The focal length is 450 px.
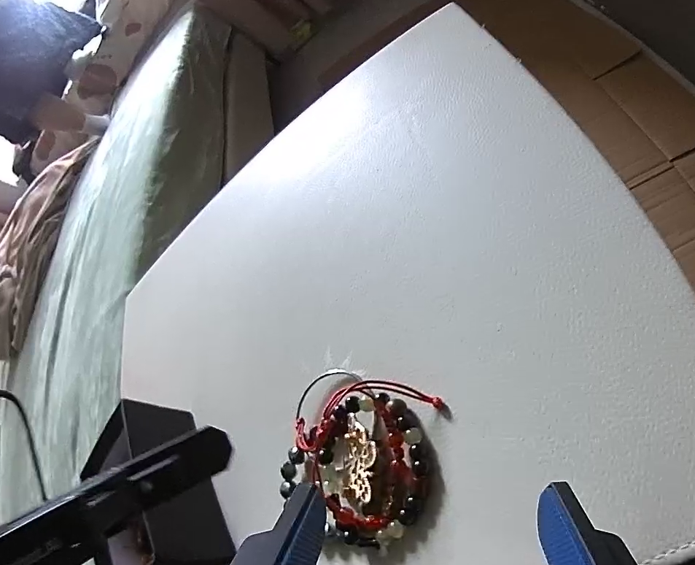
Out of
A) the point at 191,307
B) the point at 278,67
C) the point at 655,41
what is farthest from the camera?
the point at 278,67

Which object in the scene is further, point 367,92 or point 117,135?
point 117,135

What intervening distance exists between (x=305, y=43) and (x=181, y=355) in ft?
5.071

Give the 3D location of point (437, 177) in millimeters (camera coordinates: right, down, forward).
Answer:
(45, -56, 230)

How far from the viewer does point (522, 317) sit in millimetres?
170

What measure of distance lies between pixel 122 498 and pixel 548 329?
0.165 meters

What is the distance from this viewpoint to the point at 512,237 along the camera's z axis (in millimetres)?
186

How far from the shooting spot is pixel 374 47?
1215 millimetres

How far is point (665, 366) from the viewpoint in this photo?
12.4 centimetres

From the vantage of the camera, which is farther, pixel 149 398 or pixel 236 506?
pixel 149 398

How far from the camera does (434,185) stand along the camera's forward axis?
0.753 feet

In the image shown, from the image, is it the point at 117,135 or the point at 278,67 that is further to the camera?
the point at 278,67

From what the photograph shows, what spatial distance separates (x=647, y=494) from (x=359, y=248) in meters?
0.186

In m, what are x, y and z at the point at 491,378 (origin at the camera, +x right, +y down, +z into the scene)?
(0.057, 0.037, 0.169)

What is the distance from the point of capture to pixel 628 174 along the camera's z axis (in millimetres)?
595

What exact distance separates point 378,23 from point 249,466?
4.584ft

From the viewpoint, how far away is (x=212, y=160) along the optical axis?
82.8cm

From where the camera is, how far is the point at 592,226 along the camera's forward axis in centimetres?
16.2

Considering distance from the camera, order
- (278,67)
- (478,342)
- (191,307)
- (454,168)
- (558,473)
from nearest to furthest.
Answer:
(558,473) → (478,342) → (454,168) → (191,307) → (278,67)

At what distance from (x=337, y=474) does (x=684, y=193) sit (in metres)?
0.638

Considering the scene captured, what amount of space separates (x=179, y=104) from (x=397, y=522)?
91.1cm

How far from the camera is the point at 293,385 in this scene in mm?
246

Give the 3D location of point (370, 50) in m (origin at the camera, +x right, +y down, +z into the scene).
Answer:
(0.037, -0.701, 1.223)
